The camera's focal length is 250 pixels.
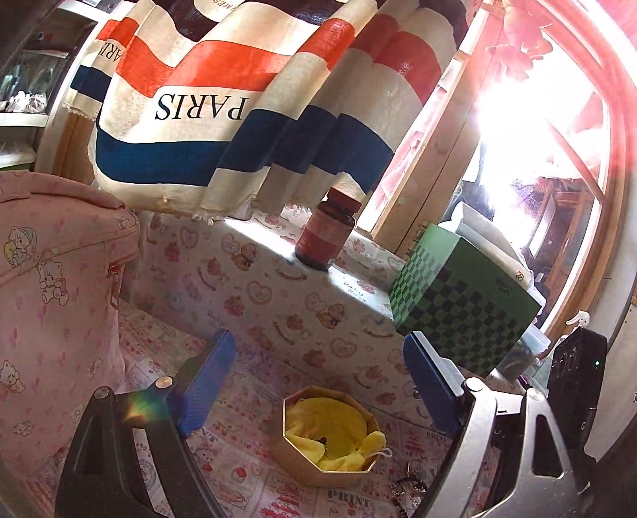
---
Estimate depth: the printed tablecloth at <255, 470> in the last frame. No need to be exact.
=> 0.16 metres.
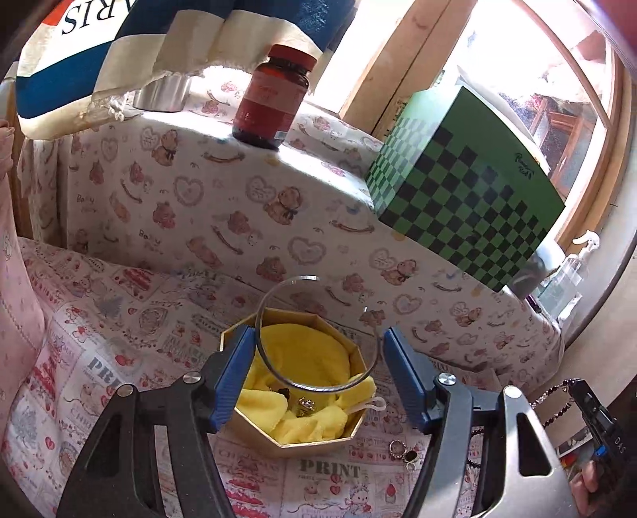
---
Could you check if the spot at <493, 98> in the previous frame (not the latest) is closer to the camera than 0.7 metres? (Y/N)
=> Y.
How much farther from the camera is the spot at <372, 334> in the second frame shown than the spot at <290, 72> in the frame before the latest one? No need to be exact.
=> 0.12 metres.
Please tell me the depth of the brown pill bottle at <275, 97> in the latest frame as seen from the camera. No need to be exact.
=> 0.18 metres.
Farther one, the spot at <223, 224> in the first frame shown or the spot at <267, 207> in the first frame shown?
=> The spot at <223, 224> in the first frame shown.
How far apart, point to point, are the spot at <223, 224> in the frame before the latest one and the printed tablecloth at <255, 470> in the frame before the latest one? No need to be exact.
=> 0.29 metres.
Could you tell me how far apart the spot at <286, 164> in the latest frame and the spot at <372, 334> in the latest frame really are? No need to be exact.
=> 0.23 metres.
